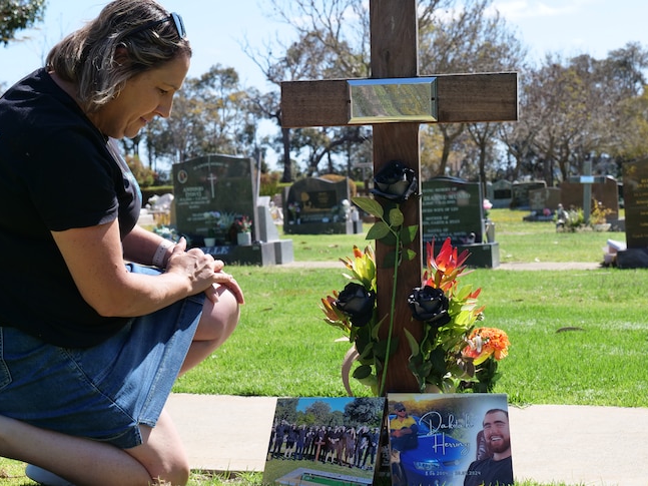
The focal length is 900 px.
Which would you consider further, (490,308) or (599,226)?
(599,226)

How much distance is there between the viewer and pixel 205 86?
78.0 meters

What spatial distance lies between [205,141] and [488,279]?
6149 cm

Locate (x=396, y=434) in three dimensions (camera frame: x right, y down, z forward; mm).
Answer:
(243, 646, 3014)

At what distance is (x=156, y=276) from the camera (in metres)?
2.90

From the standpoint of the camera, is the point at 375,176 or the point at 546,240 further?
the point at 546,240

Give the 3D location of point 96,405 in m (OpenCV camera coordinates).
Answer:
(-0.68, 0.48, 2.69)

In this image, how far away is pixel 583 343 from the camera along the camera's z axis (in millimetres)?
5998

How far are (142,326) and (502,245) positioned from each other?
15.8m

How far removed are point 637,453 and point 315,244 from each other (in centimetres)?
1650

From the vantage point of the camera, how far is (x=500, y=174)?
70885mm

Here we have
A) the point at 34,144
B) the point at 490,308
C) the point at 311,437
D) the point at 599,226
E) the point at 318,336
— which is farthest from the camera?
the point at 599,226

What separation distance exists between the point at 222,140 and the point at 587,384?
222 ft

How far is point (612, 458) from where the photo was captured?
3.27 meters

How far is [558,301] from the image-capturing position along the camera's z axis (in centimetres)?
863

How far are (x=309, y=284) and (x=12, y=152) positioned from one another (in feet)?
26.7

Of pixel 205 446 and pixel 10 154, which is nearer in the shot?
pixel 10 154

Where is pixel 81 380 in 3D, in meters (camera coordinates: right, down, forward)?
(-0.72, 0.41, 2.68)

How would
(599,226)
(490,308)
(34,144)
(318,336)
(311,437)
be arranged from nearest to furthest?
(34,144) < (311,437) < (318,336) < (490,308) < (599,226)

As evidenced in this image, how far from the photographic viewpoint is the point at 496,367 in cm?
344

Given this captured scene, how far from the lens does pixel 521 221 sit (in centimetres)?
2985

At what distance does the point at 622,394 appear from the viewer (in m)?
4.42

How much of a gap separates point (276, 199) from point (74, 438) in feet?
141
